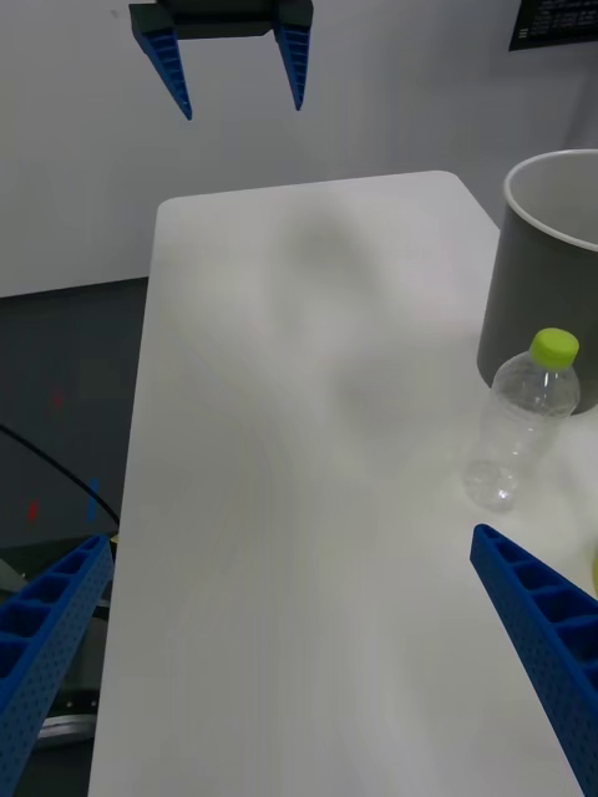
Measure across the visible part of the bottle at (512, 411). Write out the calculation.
Actual size ≈ 6.1 cm
Edges: (490, 397), (554, 438)
Apparent size = √((554 − 490)² + (438 − 397)²) = 76 px
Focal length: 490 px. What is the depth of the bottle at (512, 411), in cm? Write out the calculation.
Depth = focal length × actual size / apparent size = 490 × 6.1 / 76 = 39.3 cm
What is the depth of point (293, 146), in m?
1.708
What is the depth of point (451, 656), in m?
0.407
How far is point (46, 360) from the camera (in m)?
1.844
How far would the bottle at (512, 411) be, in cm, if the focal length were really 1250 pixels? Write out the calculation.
Depth = focal length × actual size / apparent size = 1250 × 6.1 / 76 = 100.3 cm
